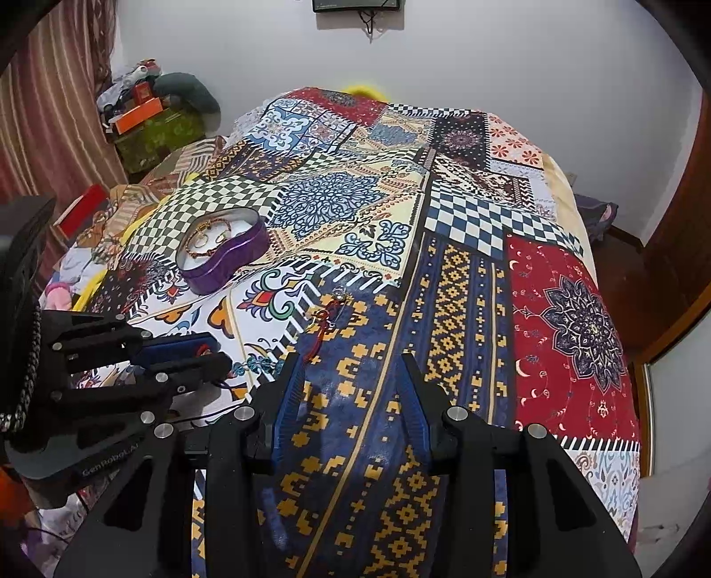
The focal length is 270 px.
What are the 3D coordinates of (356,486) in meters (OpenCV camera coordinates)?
(0.004, 0.084, 0.100)

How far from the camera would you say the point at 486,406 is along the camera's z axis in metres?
0.137

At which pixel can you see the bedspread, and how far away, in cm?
[466,275], 21.5 cm

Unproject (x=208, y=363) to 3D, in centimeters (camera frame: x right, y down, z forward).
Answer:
(-7.9, 3.9, 13.9)

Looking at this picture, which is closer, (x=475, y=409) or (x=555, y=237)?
(x=475, y=409)

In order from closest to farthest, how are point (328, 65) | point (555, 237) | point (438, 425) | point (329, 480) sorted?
1. point (438, 425)
2. point (329, 480)
3. point (555, 237)
4. point (328, 65)

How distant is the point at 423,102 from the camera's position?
1068mm

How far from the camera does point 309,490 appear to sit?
0.097 metres

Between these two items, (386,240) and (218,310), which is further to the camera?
(386,240)

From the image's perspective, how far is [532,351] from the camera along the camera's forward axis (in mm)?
163

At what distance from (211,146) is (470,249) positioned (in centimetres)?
104.3

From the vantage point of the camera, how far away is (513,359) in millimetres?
160

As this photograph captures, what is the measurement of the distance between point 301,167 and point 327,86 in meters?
1.063

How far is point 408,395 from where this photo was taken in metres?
0.095

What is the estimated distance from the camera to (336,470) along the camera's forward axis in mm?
106

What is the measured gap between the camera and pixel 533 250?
0.235 meters

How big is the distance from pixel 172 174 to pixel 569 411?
1.225m

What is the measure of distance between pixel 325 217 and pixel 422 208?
0.103 m
